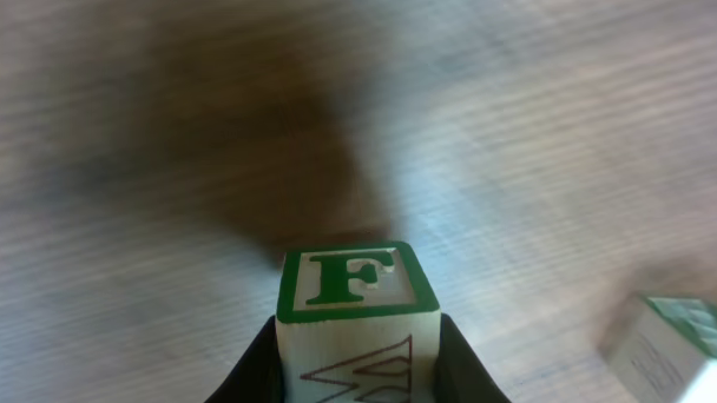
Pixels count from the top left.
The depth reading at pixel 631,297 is 14 cm.
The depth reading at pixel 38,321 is 11 cm.
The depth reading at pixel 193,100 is 9 cm.
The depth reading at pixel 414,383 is 7 cm.
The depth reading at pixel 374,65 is 9 cm.
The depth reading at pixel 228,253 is 11 cm.
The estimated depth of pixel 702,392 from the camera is 12 cm.
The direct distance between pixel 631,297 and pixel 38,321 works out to 19 cm.
